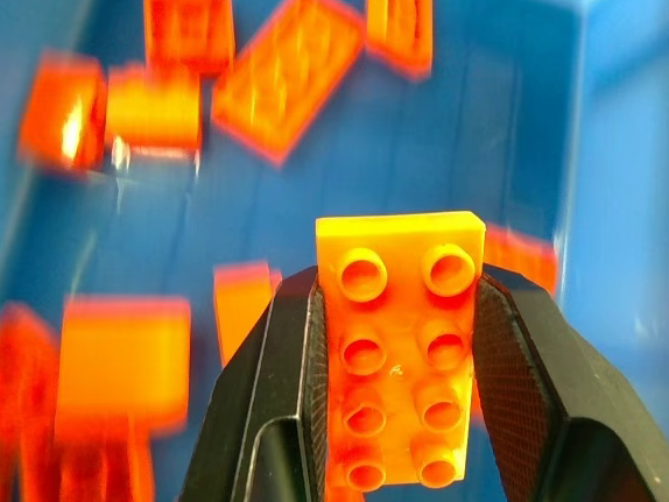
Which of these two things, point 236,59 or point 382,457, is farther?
point 236,59

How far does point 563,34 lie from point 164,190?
0.184m

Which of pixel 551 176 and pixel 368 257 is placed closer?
pixel 368 257

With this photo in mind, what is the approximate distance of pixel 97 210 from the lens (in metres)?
0.158

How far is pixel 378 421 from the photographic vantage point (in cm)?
9.9

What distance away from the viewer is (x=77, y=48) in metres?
0.164

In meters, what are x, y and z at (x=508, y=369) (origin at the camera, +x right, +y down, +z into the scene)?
(0.027, 0.019, 0.073)

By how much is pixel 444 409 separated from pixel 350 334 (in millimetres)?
27

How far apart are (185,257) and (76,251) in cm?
3.7

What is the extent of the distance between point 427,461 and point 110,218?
0.129 meters

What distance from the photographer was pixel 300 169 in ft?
0.573

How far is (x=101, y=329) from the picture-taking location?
12.8cm

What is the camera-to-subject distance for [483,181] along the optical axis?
0.190 metres

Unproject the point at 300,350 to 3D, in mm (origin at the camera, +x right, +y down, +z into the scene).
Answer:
(-5, 15, 69)

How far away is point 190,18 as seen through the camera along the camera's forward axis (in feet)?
0.554

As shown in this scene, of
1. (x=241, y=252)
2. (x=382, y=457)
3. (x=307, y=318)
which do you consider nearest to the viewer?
(x=307, y=318)

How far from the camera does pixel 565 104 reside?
0.200 m

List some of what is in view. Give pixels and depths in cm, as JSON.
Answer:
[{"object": "orange studded toy brick", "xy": [406, 367], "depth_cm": 9.6}]
